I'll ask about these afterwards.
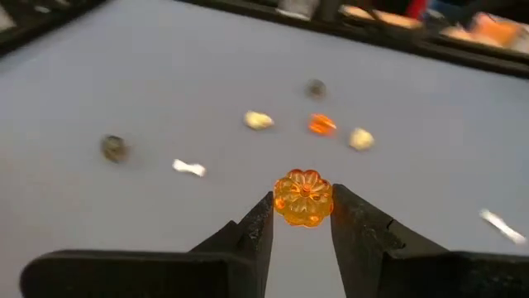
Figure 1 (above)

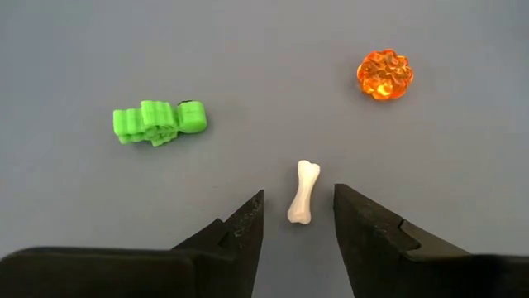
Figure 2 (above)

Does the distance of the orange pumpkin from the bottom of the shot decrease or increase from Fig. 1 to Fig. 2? increase
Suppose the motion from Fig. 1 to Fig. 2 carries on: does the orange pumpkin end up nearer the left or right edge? right
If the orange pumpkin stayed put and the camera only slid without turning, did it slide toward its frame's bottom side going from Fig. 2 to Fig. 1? no
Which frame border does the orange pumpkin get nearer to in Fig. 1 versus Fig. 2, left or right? left
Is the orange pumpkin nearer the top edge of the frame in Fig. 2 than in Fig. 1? yes
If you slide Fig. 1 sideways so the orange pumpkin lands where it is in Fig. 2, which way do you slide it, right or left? right
